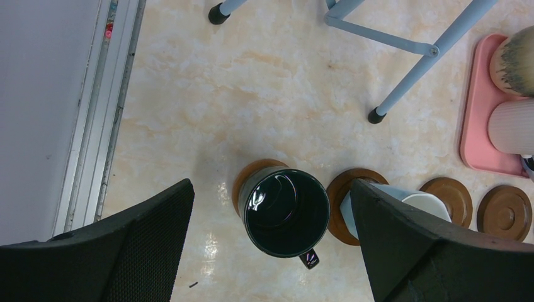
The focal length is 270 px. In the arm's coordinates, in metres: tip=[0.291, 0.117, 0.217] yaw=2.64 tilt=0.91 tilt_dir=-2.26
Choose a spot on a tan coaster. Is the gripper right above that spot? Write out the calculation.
Tan coaster: pixel (444, 187)
Where the gripper would land: (234, 168)
Offset right in the image ~ 0.323 m
Offset up in the image ~ -0.030 m
Image right, in the arm's axes = (cos(yaw), sin(yaw)) = (cos(2.64), sin(2.64)) = (-0.877, 0.481)
Image up, in the arm's axes = (-sin(yaw), cos(yaw)) = (-0.481, -0.877)
Move = offset right * image right + offset up * image up = 0.323 * (-0.877, 0.481) + (-0.030) * (-0.481, -0.877) = (-0.269, 0.182) m
New position = tip + move = (0.291, 0.117) + (-0.269, 0.182) = (0.022, 0.299) m
Distance to move = sqrt((-0.269)**2 + 0.182**2) = 0.325 m
Lined up (within 0.02 m)? 0.325 >= 0.02, so no
